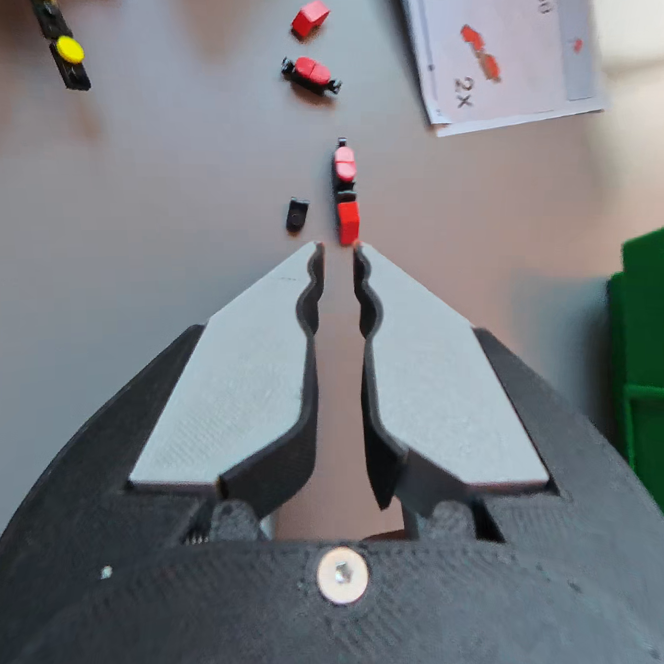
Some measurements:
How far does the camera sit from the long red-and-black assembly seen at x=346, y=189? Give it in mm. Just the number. 176
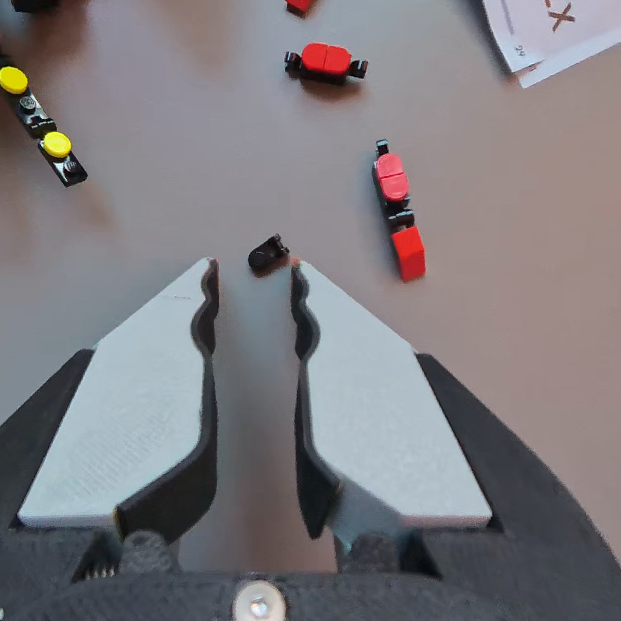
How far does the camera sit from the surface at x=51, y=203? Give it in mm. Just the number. 155
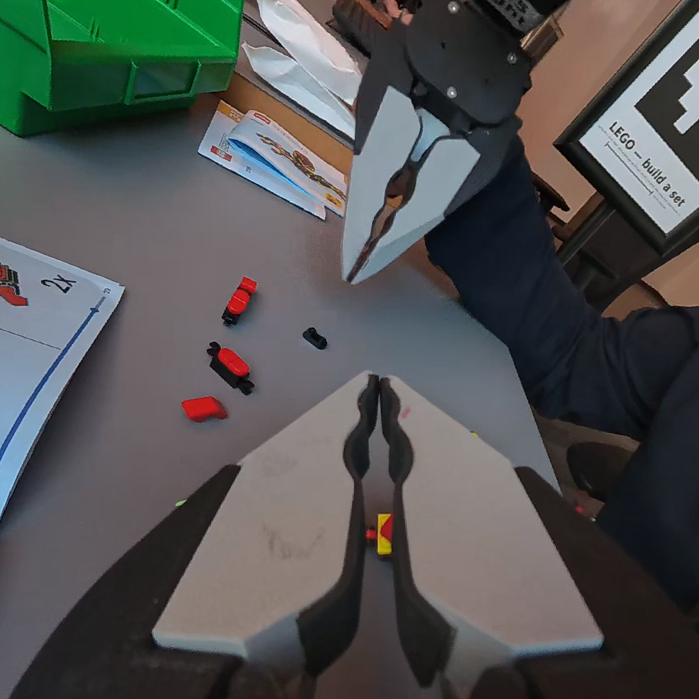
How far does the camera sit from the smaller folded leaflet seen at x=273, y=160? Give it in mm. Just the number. 427
